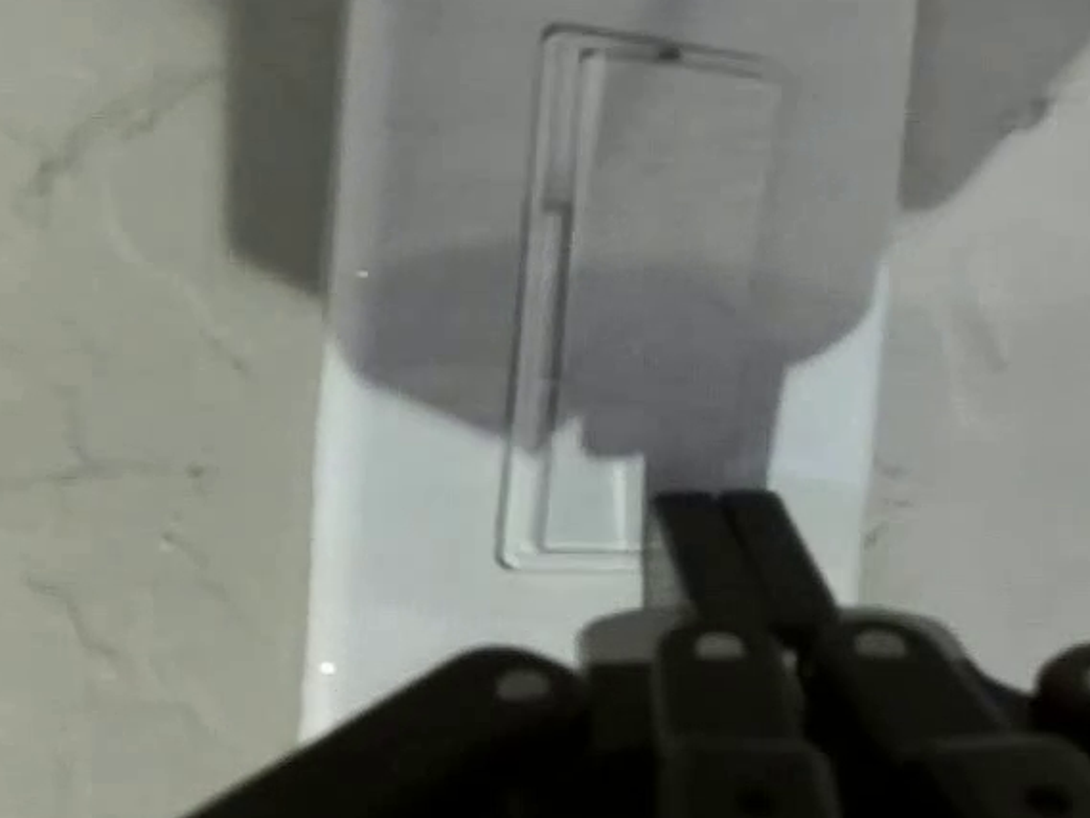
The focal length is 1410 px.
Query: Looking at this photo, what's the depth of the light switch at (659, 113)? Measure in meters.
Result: roughly 0.181m
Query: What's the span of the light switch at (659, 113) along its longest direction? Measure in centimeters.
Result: roughly 6.8cm
